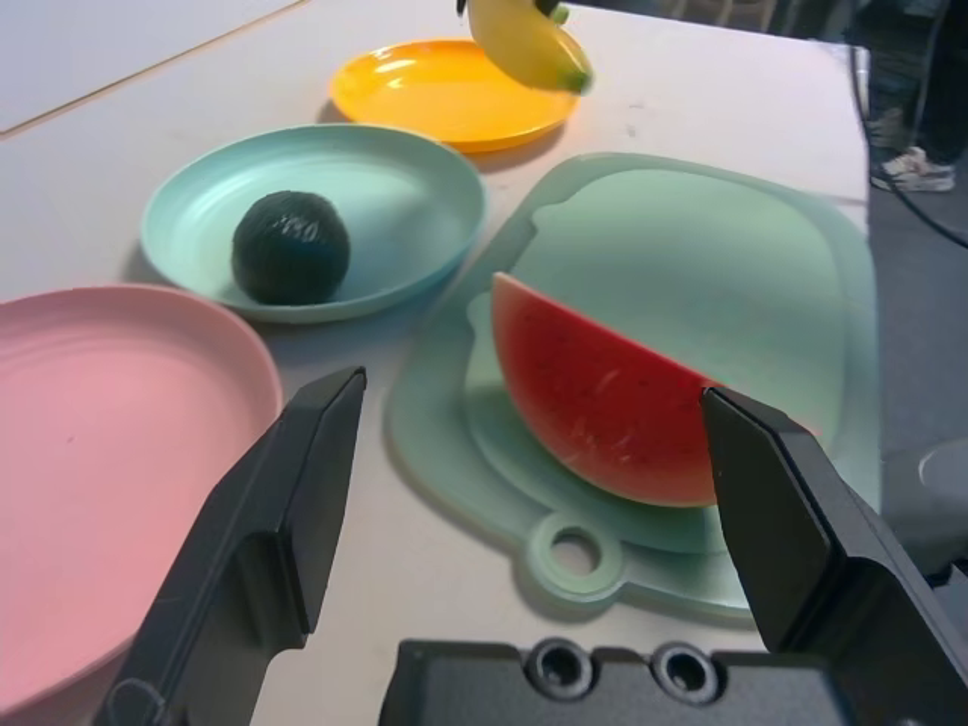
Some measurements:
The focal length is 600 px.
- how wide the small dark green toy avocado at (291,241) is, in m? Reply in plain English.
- A gripper closing on the small dark green toy avocado at (291,241) needs an opening of about 0.055 m.
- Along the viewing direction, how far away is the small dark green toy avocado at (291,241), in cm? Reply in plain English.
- In this image, the depth of the small dark green toy avocado at (291,241) is roughly 28.3 cm.
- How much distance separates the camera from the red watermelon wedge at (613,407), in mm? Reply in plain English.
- Measured from the camera, the red watermelon wedge at (613,407) is 210 mm away.
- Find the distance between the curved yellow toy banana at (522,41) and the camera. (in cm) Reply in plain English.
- Along the camera's viewing axis, the curved yellow toy banana at (522,41) is 30.2 cm out.
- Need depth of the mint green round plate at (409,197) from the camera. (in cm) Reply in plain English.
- The range from the camera to the mint green round plate at (409,197) is 38.5 cm.
